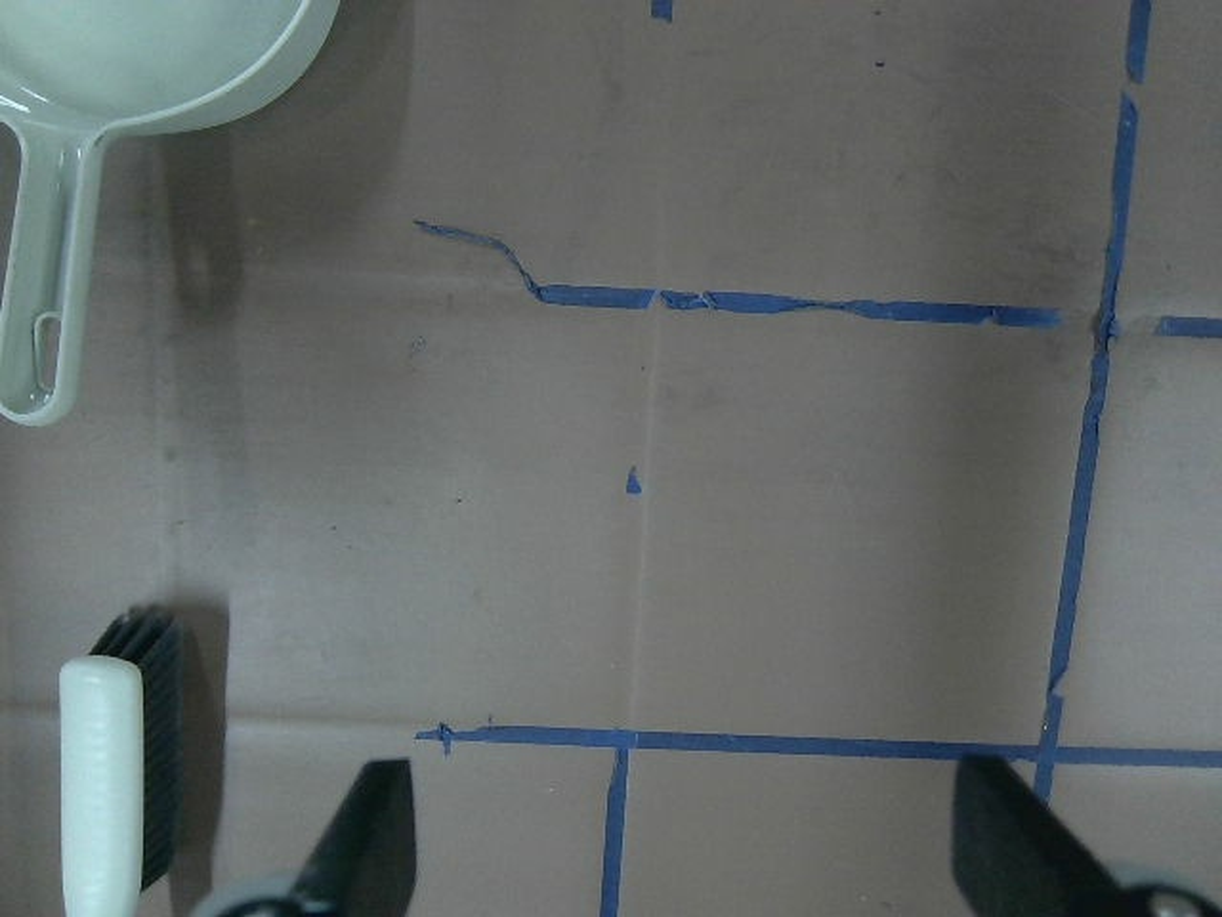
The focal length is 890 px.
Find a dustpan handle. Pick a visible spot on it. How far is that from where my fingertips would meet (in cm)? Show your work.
Where the fingertips would meet: pixel (680, 778), depth ≈ 16.0 cm
Dustpan handle: pixel (62, 161), depth ≈ 37.6 cm
Forward = object depth - fingertip depth = 37.6 - 16.0 = 21.6 cm
Right of the fingertips ≈ -24.7 cm
Down from the fingertips ≈ -18.4 cm
Distance = √(forward² + right² + down²) = √(21.6² + (-24.7)² + (-18.4)²) = 37.6 cm
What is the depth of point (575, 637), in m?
0.481
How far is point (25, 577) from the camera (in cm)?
47.2
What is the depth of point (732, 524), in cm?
47.3
